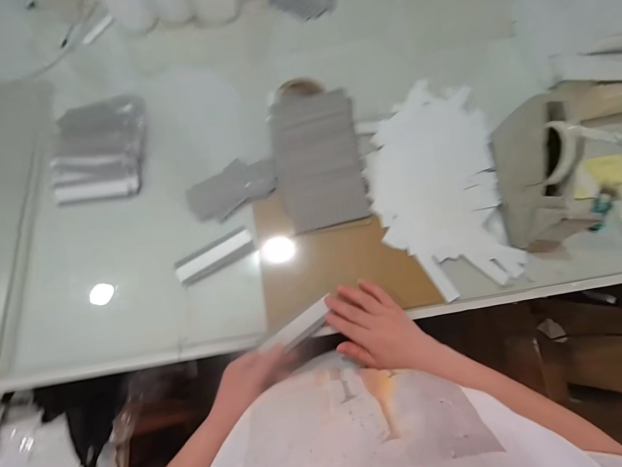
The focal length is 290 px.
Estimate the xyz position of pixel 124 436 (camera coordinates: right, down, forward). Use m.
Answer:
(-0.395, 0.428, 0.612)

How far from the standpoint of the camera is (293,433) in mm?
261

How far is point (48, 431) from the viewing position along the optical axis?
0.587 m

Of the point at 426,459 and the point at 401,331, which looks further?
the point at 401,331

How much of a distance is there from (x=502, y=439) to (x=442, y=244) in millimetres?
266

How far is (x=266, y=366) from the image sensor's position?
0.377 meters

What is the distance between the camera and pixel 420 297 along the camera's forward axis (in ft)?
1.460

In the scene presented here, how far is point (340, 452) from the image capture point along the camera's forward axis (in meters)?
0.240

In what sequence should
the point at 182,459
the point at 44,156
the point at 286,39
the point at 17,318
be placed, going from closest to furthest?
1. the point at 182,459
2. the point at 17,318
3. the point at 44,156
4. the point at 286,39

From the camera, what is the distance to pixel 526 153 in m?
0.426

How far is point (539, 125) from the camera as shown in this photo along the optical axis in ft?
1.356

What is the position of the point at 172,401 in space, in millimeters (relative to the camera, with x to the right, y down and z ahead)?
(-314, 383, 658)

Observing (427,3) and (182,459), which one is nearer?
(182,459)

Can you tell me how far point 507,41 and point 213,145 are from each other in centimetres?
67.4

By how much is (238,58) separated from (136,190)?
0.348 metres

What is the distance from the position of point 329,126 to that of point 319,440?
37.9cm

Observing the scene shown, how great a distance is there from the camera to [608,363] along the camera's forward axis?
82.5cm

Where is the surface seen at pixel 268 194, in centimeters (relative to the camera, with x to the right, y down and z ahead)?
(-7.3, -6.6, 48.9)

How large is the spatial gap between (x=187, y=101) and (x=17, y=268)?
16.02 inches

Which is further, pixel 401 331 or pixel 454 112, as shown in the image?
pixel 454 112

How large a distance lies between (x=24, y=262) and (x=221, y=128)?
0.412 m

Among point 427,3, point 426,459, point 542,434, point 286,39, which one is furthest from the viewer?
point 427,3

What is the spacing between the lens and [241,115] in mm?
632
